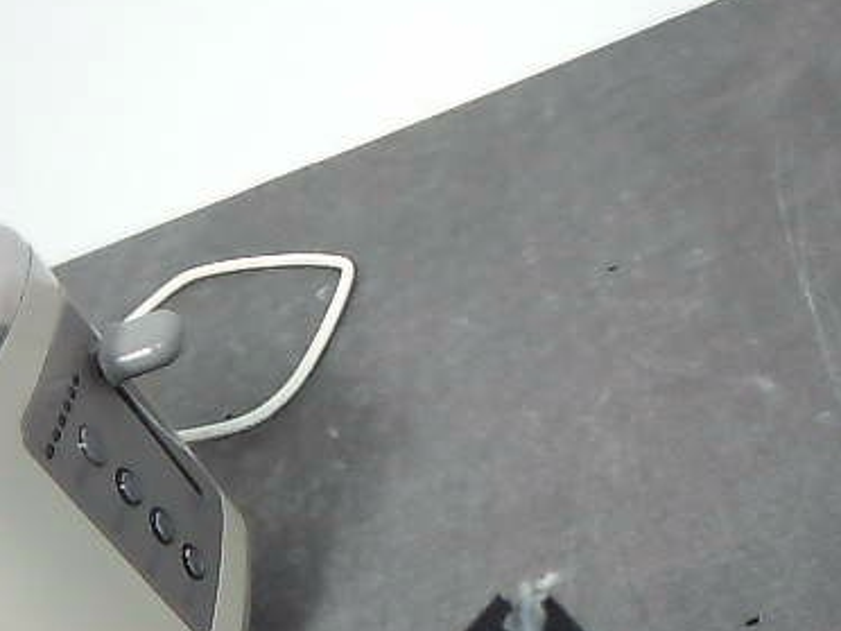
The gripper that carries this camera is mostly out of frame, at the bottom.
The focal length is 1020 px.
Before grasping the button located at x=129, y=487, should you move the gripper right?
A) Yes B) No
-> B) No
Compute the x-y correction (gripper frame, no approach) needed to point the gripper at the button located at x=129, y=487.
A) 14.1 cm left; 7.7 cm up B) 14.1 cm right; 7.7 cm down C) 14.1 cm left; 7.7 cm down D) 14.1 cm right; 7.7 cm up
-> C) 14.1 cm left; 7.7 cm down
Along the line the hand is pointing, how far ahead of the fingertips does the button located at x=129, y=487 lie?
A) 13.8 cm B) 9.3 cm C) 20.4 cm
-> C) 20.4 cm
